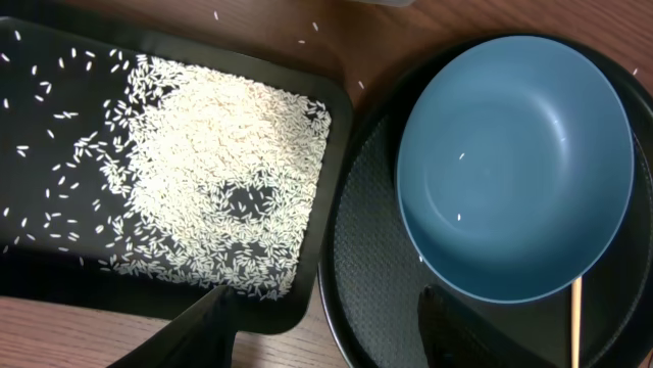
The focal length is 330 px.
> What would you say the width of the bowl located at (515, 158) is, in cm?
19.1 centimetres
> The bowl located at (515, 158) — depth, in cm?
29.6 centimetres
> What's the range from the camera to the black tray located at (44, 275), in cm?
23.7 centimetres
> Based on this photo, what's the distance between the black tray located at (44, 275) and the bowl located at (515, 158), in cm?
38.8 centimetres
